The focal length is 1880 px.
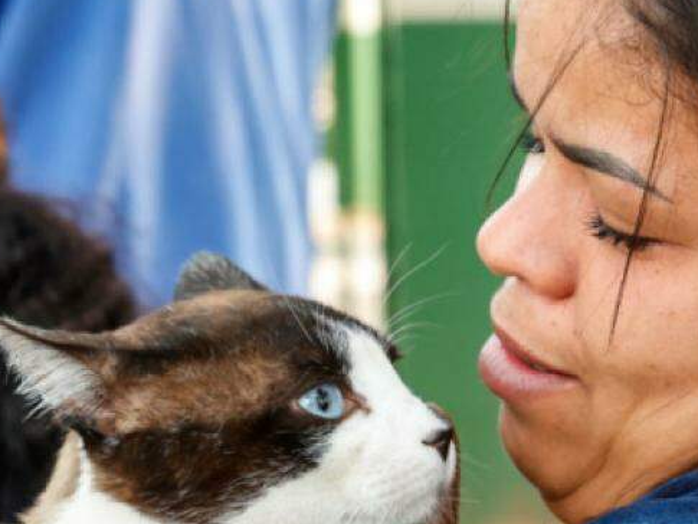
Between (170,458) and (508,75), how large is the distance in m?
0.46

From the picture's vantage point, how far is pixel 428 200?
228 inches

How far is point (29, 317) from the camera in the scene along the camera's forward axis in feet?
7.12

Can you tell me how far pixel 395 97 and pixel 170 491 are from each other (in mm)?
4224

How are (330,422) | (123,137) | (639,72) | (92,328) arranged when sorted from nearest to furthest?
(639,72), (330,422), (92,328), (123,137)

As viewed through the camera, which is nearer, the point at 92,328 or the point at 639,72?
the point at 639,72

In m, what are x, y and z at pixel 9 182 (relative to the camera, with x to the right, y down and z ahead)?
(-0.44, -0.10, 2.42)

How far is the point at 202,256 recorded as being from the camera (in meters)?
2.06

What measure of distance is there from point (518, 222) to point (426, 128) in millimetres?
4303

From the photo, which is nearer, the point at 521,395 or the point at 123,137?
the point at 521,395

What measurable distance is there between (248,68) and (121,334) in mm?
1705

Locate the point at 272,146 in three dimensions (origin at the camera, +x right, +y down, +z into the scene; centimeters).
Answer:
(-14, -21, 341)

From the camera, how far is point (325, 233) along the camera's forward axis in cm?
883

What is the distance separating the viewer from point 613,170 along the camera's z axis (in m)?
1.47

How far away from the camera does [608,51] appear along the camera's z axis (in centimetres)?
148

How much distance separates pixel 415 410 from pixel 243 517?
0.20 m

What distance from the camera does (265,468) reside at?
171 cm

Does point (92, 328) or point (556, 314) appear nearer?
point (556, 314)

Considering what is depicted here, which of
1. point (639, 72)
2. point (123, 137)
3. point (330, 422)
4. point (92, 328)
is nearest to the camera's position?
point (639, 72)

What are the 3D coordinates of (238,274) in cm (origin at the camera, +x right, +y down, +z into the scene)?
(-12, 1, 204)

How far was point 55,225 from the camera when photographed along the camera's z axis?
2.26 meters

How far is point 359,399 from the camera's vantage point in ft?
5.79

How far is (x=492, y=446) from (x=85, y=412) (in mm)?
4138
